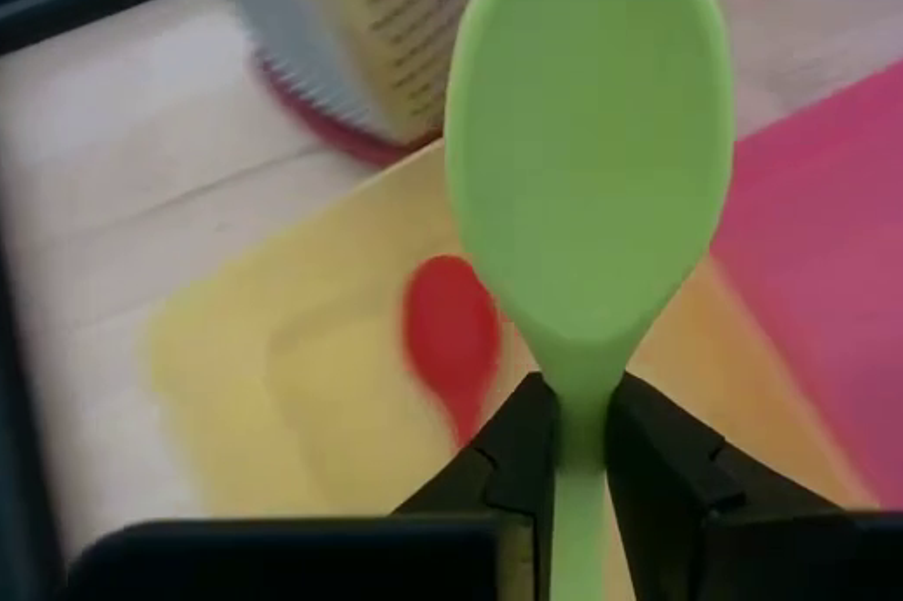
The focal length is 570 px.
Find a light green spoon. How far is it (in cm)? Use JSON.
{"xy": [588, 166], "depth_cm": 8.5}
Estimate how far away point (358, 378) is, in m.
0.250
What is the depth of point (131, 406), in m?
0.257
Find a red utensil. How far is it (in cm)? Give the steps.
Position in the image: (452, 335)
Opposite edges: (451, 256), (451, 425)
Span in pixels = 425 - 256 = 169 px
Physical span: about 7.4 cm
Distance = focal length * physical span / span in pixels = 570 * 7.4 / 169 = 25.0 cm
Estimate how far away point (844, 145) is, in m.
0.251
